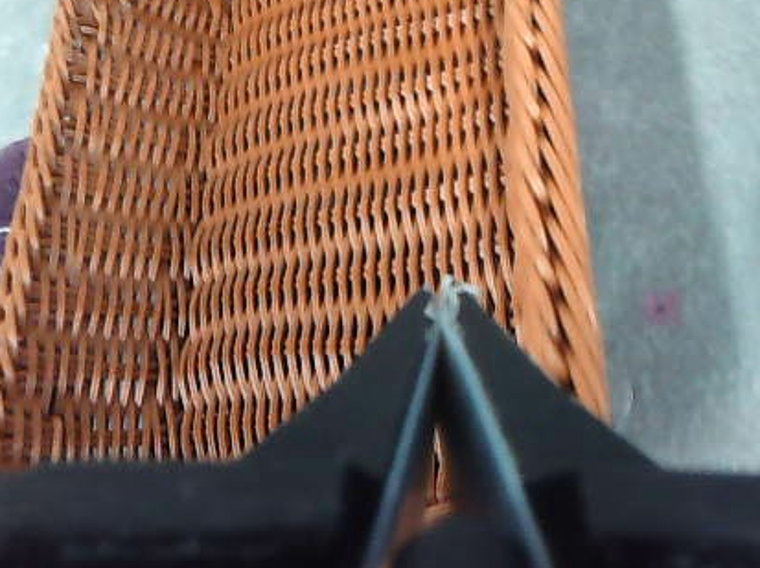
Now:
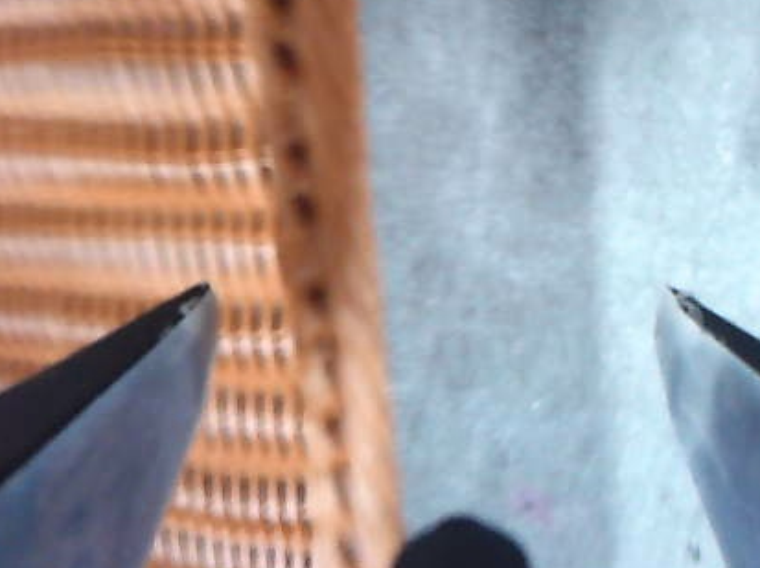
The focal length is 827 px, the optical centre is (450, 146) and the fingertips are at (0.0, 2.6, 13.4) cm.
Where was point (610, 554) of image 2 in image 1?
[734, 332]
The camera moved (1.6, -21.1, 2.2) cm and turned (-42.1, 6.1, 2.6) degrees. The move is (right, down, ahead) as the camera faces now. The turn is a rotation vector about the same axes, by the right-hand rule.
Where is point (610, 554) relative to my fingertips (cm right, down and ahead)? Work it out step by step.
Match in image 1: (734, 332)
Lens distortion: small
Corrected for the turn = (734, 332) rotated by (42.1, -6.1, -2.6) degrees = (657, -330)
Disparity in y = -330 − 554 = -884 px
Pixels from centre = -330 − 146 = -476 px
Depth = (focal length × move down − pixels from centre × move ahead) / disparity = (827 × (-21.1) − (-476) × 2.2) / (-884) = (-17449.7 − (-1047.2)) / (-884) = -16402.5 / (-884) = 18.6 cm
Right of the camera = (x − centre x) × depth / focal length = (610 − 450) × 18.6 / 827 = 3.6 cm
Down from the camera = (y − centre y) × depth / focal length = (554 − 146) × 18.6 / 827 = 9.2 cm
Offset = (right, down, depth) − fingertips = (3.6, 9.2, 18.6) − (0.0, 2.6, 13.4) = (3.6, 6.6, 5.2) cm
If I closed now, would that point be between the fingertips? no
